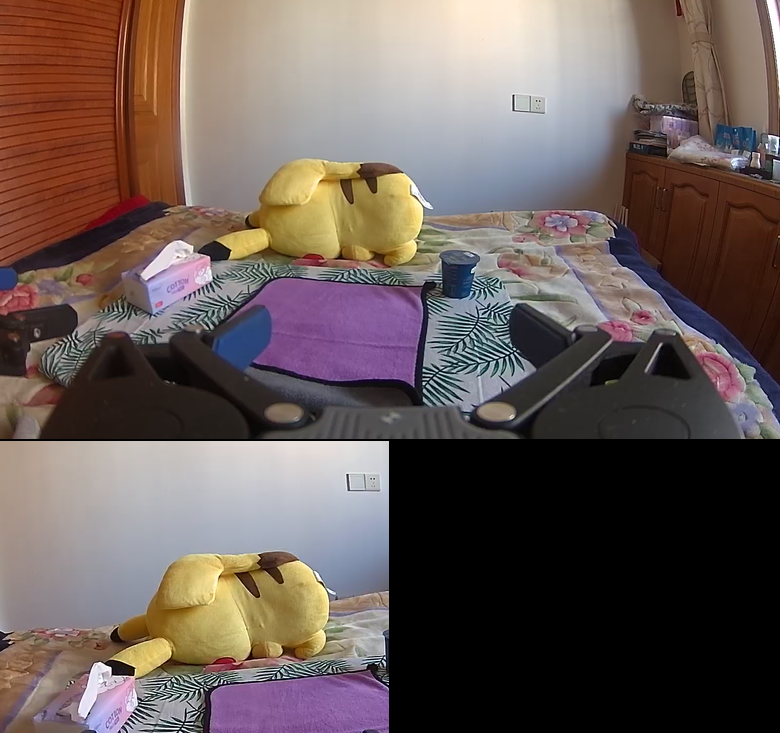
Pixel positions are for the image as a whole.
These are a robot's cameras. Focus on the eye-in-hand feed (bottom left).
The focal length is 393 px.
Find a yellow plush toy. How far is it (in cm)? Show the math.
Pixel: (239, 615)
Edges: (211, 554), (223, 657)
Size in the image = sqrt((223 - 211)**2 + (657 - 554)**2) = 104 px
True size ~ 21.5 cm
Distance from the camera = focal length * true size / size in the image = 393 * 21.5 / 104 = 81.2 cm
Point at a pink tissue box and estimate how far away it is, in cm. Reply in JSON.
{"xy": [103, 710], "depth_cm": 47.8}
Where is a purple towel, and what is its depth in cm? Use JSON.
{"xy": [308, 721], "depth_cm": 50.8}
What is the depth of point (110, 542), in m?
1.74
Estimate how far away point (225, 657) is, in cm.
78.9
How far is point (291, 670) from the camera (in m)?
0.69
